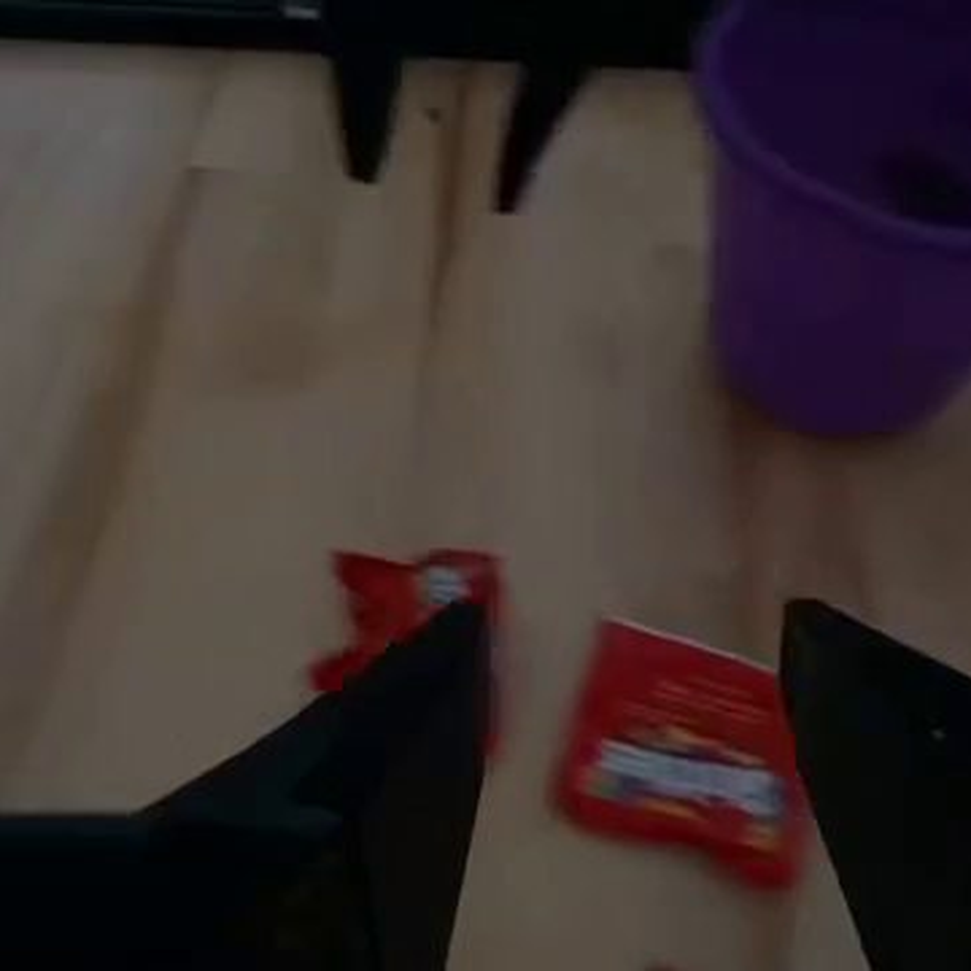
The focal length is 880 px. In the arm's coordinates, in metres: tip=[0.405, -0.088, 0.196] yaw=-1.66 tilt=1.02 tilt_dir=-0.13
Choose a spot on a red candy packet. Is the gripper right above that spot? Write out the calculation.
Red candy packet: at (400, 592)
Going straight down, the gripper lands at: (556, 959)
Offset right in the picture ≈ -0.057 m
Offset up in the picture ≈ 0.107 m
Picture right, in the arm's axes = (cos(yaw), sin(yaw)) = (cos(-1.66), sin(-1.66)) = (-0.089, -0.996)
Picture up, in the arm's axes = (-sin(yaw), cos(yaw)) = (0.996, -0.089)
Move = offset right · picture right + offset up · picture up = -0.057 · (-0.089, -0.996) + 0.107 · (0.996, -0.089) = (0.112, 0.047) m
Goal = tip + move = (0.405, -0.088) + (0.112, 0.047) = (0.517, -0.041) m
Length of the move = √(0.112² + 0.047²) = 0.121 m
Lined up (within 0.02 m)? 0.121 ≥ 0.02, so no
